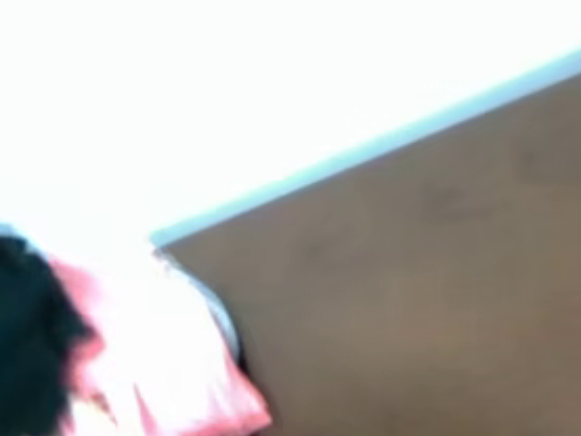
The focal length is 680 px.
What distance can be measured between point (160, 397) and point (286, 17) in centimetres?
31.5

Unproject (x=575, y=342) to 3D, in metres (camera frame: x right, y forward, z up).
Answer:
(0.194, 0.436, -0.085)

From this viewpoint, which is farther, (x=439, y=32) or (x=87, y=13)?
(x=439, y=32)

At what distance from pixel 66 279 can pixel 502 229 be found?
0.323 meters

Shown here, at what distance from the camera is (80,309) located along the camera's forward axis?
45.0 centimetres

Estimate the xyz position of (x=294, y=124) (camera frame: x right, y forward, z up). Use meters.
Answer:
(0.006, 0.619, 0.082)

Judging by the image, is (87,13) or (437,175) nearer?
(87,13)

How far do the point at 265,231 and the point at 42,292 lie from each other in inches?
9.83

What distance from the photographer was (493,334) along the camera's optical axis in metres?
0.465

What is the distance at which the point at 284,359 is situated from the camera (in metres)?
0.510

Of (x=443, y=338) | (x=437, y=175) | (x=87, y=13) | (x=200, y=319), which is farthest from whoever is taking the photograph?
(x=437, y=175)

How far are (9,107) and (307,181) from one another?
247 mm

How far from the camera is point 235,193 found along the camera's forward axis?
0.646 metres

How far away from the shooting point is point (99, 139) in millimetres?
585

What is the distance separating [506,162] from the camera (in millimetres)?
591

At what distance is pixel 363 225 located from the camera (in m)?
0.589

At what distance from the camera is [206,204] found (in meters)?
0.644

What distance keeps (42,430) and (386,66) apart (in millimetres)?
398

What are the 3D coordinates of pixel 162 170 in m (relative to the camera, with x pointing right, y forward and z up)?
(-0.105, 0.614, 0.039)

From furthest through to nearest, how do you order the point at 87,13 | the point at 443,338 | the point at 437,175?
the point at 437,175 > the point at 87,13 > the point at 443,338

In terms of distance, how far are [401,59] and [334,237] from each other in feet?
0.559

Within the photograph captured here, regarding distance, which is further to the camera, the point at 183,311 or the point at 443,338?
the point at 443,338

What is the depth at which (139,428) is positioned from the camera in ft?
1.270
